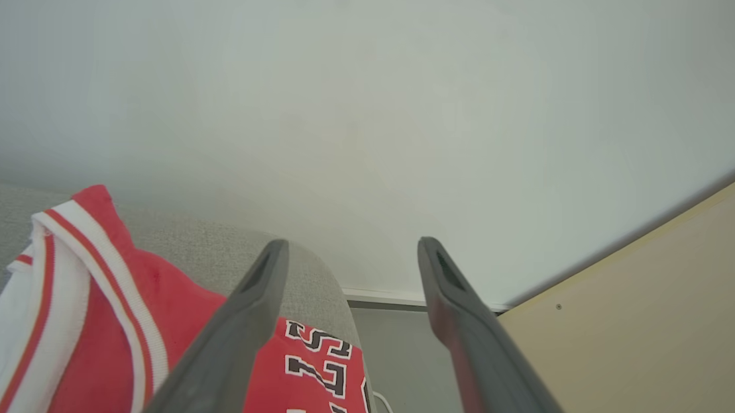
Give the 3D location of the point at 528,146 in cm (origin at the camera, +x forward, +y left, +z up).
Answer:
(44.7, -21.8, 8.1)

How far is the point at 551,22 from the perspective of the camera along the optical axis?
13.27 inches

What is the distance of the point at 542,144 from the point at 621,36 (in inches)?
5.67

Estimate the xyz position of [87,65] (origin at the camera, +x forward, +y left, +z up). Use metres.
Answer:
(0.252, 0.217, 0.109)

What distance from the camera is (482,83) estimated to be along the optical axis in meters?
0.344

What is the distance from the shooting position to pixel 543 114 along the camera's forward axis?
1.385ft

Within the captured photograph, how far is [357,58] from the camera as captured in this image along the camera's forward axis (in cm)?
29.8

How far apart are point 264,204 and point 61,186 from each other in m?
0.196

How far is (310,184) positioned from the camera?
38.2 cm

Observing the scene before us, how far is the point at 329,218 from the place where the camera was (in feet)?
1.405

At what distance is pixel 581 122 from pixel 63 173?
2.009 ft

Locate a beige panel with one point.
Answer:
[669, 307]

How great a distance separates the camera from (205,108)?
296 mm

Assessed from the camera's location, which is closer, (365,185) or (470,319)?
(470,319)

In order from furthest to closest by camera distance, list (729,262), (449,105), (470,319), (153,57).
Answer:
(729,262)
(449,105)
(153,57)
(470,319)

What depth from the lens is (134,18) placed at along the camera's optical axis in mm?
241

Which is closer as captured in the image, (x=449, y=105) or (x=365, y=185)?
(x=449, y=105)

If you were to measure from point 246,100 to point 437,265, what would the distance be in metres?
0.268

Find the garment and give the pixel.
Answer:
[106, 334]
